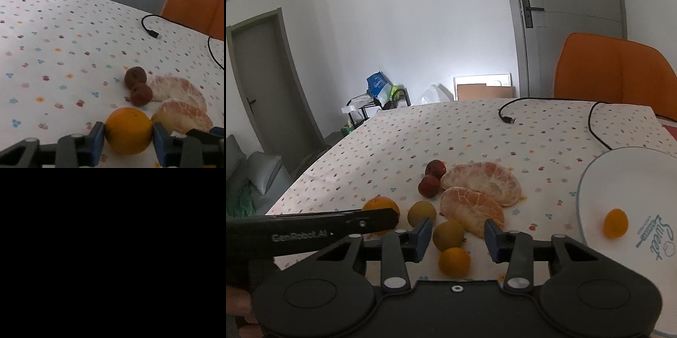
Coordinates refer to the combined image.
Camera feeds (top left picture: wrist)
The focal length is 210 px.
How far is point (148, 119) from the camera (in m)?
0.148
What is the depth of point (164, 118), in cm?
19.3
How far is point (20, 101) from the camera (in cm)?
16.5
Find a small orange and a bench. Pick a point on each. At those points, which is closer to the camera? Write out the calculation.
Small orange: at (128, 131), depth: about 13.7 cm
Bench: at (19, 36), depth: about 23.2 cm
Depths: 13.7 < 23.2
Closer: small orange
